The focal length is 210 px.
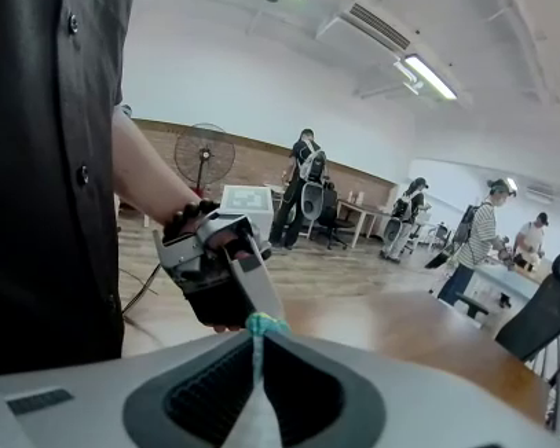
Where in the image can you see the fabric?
(242, 437)

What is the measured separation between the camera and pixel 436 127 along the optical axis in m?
3.622

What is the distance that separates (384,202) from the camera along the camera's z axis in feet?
14.791

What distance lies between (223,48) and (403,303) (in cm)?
363.6

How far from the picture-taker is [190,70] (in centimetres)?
244.1

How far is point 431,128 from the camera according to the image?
3748 millimetres

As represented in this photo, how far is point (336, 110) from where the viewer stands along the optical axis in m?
3.385

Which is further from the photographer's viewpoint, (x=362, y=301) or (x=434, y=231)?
(x=434, y=231)

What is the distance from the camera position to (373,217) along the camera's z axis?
457.9cm

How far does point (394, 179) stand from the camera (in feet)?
14.133

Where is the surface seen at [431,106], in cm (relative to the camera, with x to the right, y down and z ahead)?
(316.1, -240.5, 349.6)

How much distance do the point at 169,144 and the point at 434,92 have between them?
4503mm

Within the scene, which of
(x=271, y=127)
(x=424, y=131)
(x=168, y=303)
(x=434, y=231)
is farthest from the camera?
(x=434, y=231)

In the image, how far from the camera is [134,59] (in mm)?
2078

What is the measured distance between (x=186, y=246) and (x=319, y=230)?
370.9 cm

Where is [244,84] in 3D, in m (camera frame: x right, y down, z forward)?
(-0.505, -2.129, 2.777)

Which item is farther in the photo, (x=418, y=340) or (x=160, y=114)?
(x=160, y=114)

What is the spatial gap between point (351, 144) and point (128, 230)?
3.876 m
